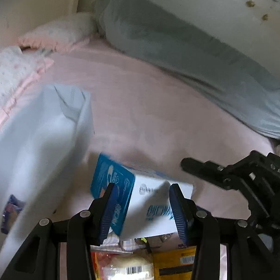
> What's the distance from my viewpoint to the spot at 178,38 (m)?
Its depth is about 0.470 m.
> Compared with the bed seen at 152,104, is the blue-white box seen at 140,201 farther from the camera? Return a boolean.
false
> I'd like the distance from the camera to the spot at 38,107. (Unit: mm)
Looks like 251 mm.
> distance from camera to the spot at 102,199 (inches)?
Estimated at 3.6 in.
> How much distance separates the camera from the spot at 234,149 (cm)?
40.1 cm.
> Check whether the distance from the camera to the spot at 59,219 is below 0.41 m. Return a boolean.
true
